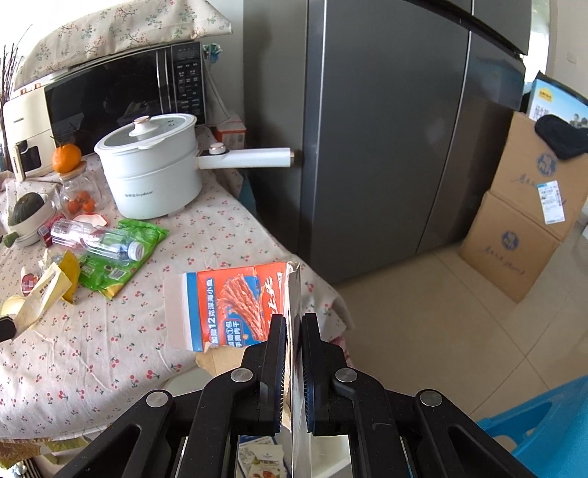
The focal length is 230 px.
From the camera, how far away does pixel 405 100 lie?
0.45 meters

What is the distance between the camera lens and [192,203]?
537mm

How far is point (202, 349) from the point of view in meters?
0.17

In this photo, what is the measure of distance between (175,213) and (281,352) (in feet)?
1.65

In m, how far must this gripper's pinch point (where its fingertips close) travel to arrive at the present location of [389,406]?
0.08

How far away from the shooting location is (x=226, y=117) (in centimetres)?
64.7

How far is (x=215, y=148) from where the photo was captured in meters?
0.48

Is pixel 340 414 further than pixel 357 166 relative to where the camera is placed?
No

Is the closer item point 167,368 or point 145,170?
point 167,368

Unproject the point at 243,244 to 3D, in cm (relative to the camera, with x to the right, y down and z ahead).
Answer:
(-9.1, -0.4, 44.3)

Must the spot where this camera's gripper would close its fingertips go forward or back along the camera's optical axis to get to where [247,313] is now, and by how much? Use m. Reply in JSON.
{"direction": "forward", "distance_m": 0.036}

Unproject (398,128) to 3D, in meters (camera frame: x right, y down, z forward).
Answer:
(0.241, -0.273, 0.496)

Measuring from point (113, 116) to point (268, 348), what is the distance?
74.7 cm

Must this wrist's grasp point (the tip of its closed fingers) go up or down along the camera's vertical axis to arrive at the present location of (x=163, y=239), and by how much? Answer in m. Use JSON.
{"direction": "up", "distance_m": 0.051}

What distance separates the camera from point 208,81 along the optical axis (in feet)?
1.76

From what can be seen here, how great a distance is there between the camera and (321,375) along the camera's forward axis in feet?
0.25

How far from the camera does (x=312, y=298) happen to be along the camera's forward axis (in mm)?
371

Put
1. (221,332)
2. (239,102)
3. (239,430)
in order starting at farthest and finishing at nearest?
1. (239,102)
2. (221,332)
3. (239,430)

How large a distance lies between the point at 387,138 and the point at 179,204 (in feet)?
1.60

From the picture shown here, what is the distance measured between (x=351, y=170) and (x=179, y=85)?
1.639 feet

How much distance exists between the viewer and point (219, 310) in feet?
0.57

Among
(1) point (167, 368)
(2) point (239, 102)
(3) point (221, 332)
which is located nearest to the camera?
(3) point (221, 332)

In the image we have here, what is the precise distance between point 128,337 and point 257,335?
0.27 metres

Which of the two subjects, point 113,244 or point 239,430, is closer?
point 239,430

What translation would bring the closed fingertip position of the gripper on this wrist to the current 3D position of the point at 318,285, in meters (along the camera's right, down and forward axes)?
(0.035, 0.022, 0.250)

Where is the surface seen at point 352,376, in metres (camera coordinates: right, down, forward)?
(0.020, 0.043, 0.074)

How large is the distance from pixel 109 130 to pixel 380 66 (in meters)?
0.70
